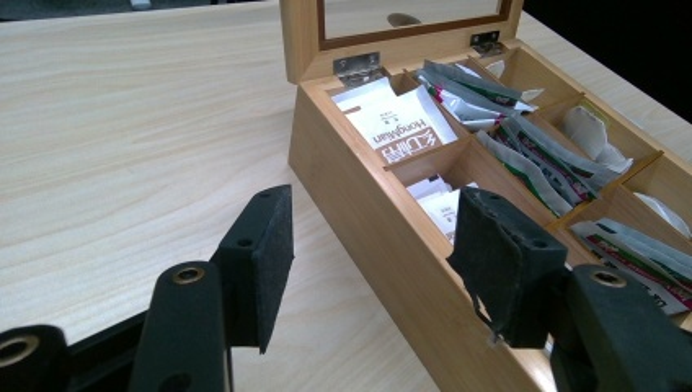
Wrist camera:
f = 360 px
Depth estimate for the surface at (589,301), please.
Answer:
61 mm.
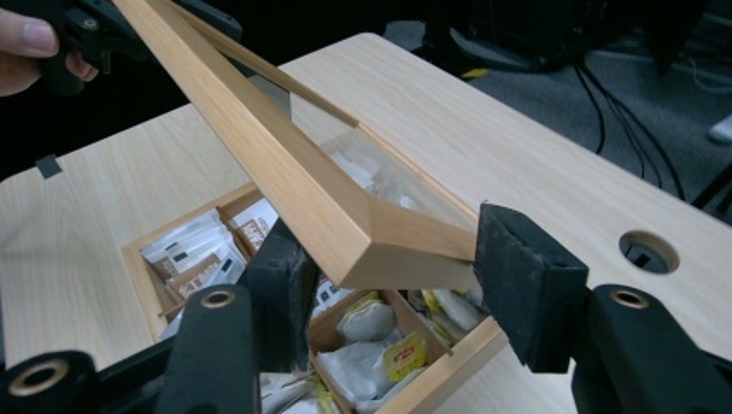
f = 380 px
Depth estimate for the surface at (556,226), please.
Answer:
377 mm.
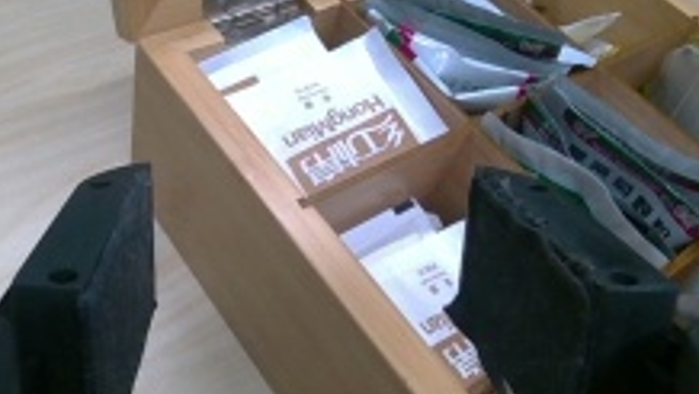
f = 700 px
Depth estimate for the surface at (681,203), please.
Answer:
231 mm.
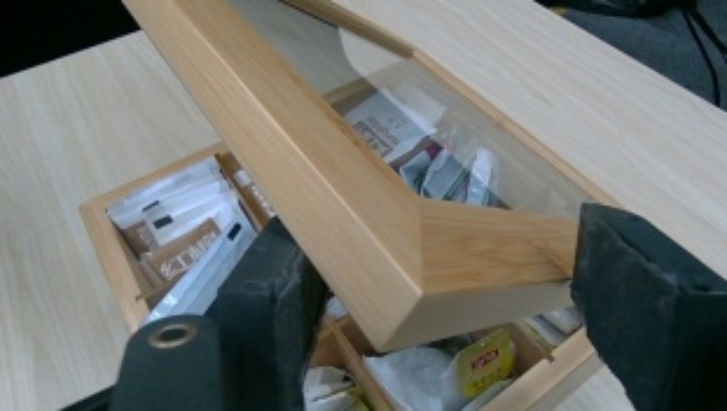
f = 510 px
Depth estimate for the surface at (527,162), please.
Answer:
289 mm.
